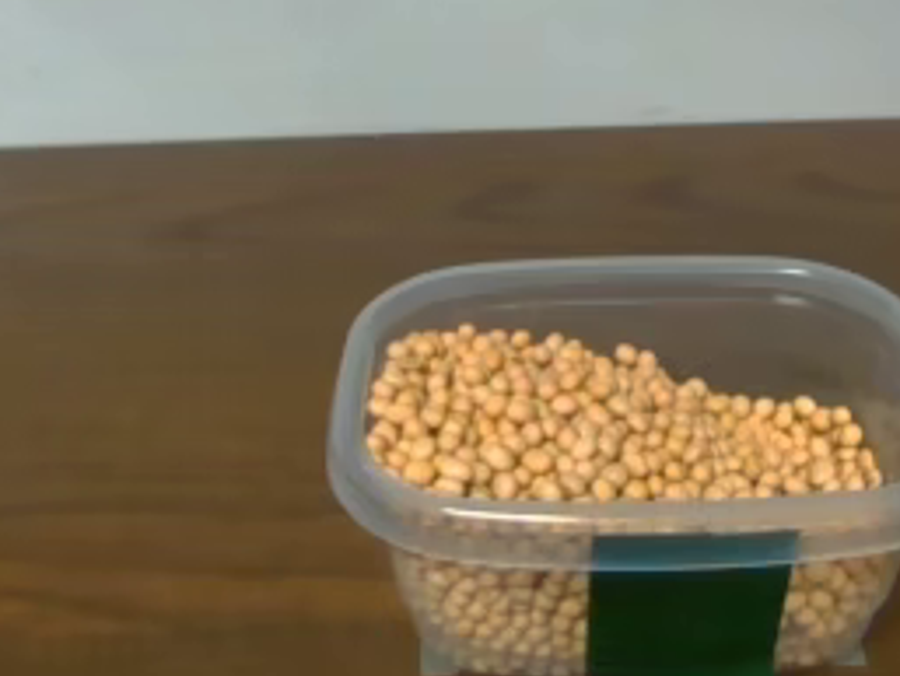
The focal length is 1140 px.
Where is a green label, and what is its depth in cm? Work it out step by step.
Position in the image: (684, 593)
Edges: (590, 618), (779, 618)
Size in pixels = 779 - 590 = 189 px
Actual size ≈ 4.4 cm
Depth = focal length · actual size / size in pixels = 1140 · 4.4 / 189 = 26.5 cm
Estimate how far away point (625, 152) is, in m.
0.584
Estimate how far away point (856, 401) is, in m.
0.321
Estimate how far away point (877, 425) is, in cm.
31.0
